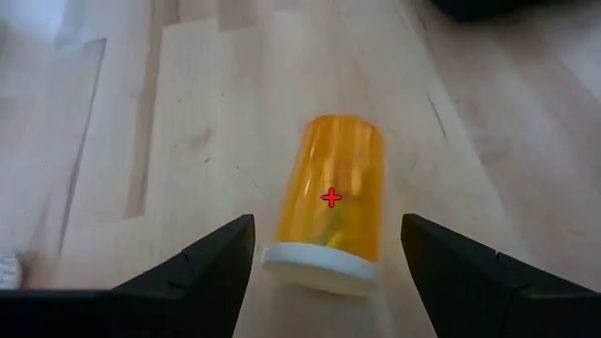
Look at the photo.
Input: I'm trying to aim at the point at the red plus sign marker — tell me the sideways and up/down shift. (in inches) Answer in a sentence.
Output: You'd go 0.0 inches to the left and 0.4 inches up.
